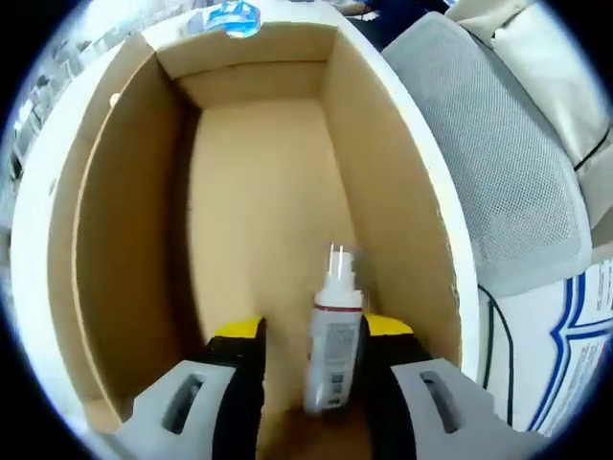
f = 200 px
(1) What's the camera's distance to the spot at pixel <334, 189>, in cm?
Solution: 15.7
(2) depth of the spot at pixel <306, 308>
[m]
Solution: 0.132
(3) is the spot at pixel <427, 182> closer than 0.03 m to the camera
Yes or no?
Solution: no
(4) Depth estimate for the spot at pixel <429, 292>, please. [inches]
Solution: 3.0
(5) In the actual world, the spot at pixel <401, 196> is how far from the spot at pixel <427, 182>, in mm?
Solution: 19
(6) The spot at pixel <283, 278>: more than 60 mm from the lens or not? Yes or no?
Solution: yes
